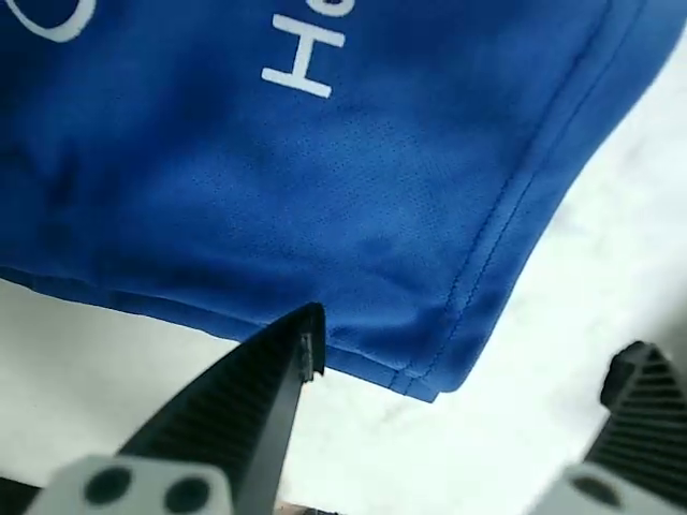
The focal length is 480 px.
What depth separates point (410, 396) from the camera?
0.199 m

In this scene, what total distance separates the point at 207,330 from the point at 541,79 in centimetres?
14.3

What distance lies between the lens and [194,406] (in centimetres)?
9.3

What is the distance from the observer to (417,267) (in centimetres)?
16.7

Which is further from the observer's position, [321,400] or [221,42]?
[321,400]

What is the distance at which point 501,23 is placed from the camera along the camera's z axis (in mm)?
125

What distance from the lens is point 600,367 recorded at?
0.619 ft

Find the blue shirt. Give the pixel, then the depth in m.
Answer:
[321, 160], 0.149 m

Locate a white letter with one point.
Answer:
[300,59]

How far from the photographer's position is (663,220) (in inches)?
6.02

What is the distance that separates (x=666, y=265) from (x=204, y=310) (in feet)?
0.534

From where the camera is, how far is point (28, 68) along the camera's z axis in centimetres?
14.0

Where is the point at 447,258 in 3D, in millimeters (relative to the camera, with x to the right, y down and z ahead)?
(32, 0, 164)

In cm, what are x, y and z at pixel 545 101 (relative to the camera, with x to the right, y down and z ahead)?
(5.3, -4.4, 13.5)

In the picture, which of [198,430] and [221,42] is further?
[221,42]

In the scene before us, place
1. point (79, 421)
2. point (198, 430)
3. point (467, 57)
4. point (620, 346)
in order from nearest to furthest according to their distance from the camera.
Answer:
point (198, 430) → point (467, 57) → point (620, 346) → point (79, 421)

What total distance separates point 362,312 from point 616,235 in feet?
0.291

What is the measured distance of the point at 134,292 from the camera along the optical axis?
0.586ft

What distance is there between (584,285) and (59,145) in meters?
0.178
